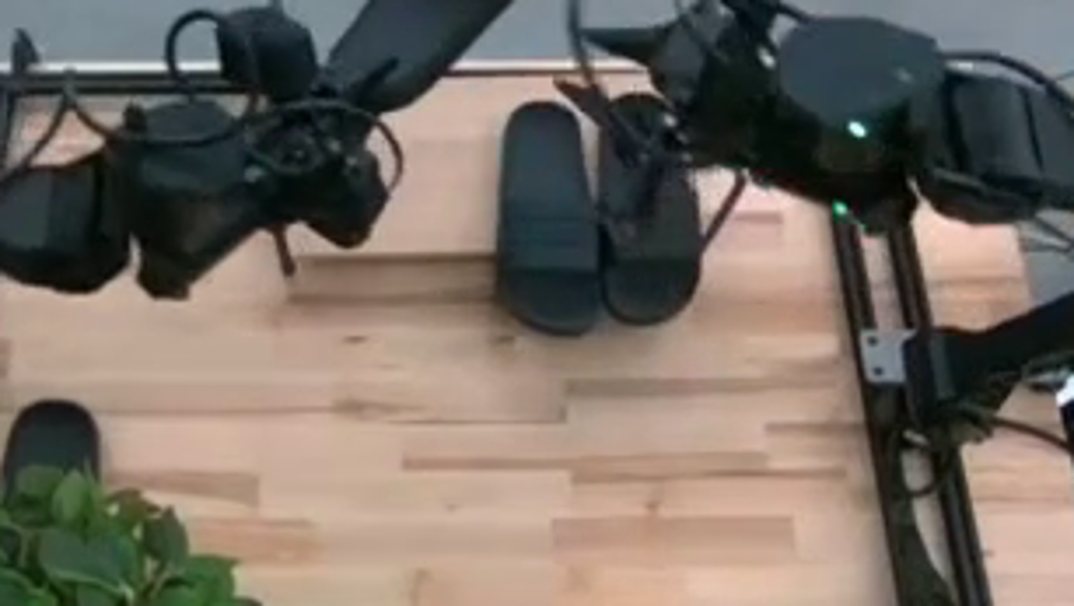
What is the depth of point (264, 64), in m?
0.666
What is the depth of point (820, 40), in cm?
55.4
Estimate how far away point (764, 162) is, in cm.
63.0
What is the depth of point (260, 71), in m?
0.676
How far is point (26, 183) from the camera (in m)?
0.671
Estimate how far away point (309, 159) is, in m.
0.643
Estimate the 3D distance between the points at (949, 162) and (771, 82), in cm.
10.4
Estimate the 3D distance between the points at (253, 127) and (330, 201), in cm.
7.1
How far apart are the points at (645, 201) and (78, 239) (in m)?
0.332
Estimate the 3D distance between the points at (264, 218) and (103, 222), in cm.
10.5
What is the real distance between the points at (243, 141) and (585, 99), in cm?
21.4
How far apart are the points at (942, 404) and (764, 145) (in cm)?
40.4
